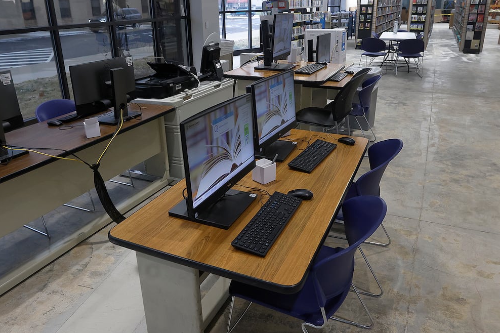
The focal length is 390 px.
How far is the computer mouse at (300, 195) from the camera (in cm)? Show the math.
Opposite edges: (287, 192), (313, 196)
Physical size ≈ 13.4 cm
Size in pixels = √((313 − 287)² + (196 − 192)²) = 26 px
Depth = focal length × physical size ÷ size in pixels = 390 × 13.4 ÷ 26 = 201.0 cm
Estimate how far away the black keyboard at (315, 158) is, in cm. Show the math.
Opposite edges: (296, 170), (329, 142)
Physical size ≈ 27.9 cm
Size in pixels = √((329 − 296)² + (170 − 142)²) = 43 px
Depth = focal length × physical size ÷ size in pixels = 390 × 27.9 ÷ 43 = 253.0 cm
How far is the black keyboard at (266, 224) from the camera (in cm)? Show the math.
Opposite edges: (286, 194), (246, 252)
Physical size ≈ 31.6 cm
Size in pixels = √((286 − 246)² + (252 − 194)²) = 70 px
Depth = focal length × physical size ÷ size in pixels = 390 × 31.6 ÷ 70 = 176.1 cm
